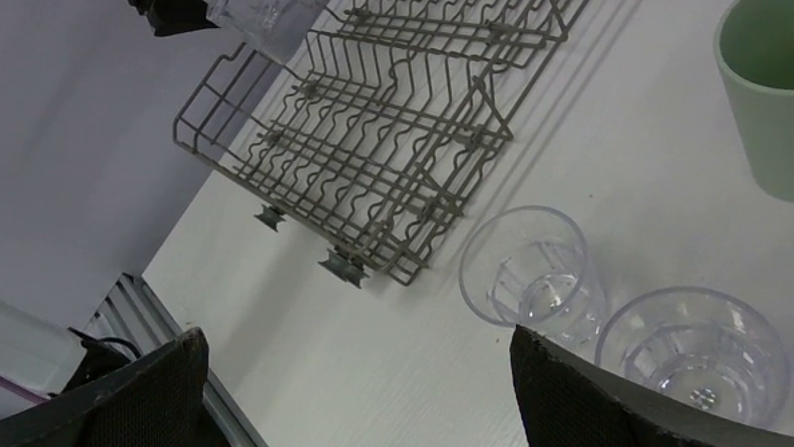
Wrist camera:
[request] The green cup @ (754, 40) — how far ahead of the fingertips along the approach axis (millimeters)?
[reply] About 200 millimeters.
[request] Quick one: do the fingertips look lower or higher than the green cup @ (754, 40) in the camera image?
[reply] The fingertips are lower in the camera image.
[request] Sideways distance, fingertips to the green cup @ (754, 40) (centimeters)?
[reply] I'd say 22.0 centimeters right.
